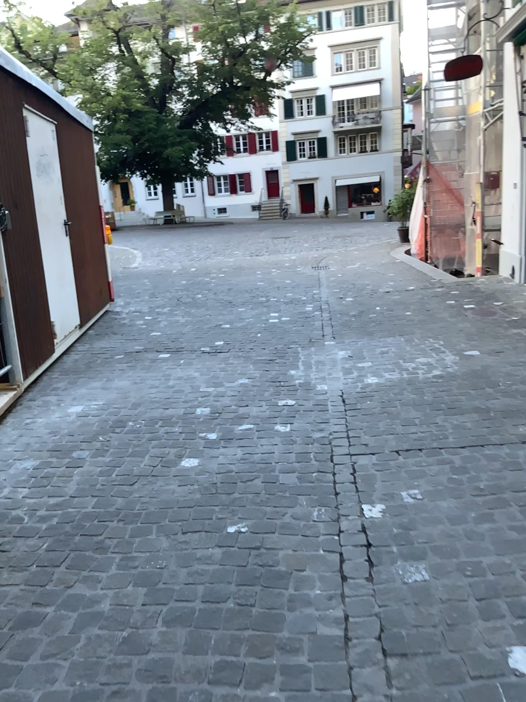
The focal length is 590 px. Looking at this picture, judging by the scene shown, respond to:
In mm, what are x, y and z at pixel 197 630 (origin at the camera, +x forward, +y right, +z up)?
(1843, -203, -904)

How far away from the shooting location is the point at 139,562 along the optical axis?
2.21 m

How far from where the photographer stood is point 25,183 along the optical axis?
445 cm

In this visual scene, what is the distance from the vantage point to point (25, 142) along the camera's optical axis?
14.9 feet

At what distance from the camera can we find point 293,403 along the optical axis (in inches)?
153

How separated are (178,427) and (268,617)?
178cm

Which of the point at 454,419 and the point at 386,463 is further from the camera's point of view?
the point at 454,419

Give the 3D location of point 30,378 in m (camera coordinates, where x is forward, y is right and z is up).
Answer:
(4.46, -1.77, -0.27)

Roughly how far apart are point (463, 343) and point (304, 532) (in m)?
2.97

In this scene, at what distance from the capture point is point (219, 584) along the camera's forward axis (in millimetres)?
2066

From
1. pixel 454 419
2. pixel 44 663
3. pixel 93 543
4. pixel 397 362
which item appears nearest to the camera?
pixel 44 663

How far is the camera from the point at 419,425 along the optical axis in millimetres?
3336

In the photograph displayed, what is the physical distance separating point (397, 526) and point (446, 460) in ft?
2.12

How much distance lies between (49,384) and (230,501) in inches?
94.5

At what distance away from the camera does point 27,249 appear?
447 cm

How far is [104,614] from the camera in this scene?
6.36 ft

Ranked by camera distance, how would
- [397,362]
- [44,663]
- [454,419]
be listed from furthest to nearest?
1. [397,362]
2. [454,419]
3. [44,663]

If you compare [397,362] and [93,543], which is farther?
[397,362]

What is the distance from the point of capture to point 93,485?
9.34 ft

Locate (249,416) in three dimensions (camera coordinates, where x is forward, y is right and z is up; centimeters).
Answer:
(368, -8, -46)

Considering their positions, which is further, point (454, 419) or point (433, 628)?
point (454, 419)

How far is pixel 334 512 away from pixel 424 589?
60 cm

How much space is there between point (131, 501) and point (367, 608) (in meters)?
1.22
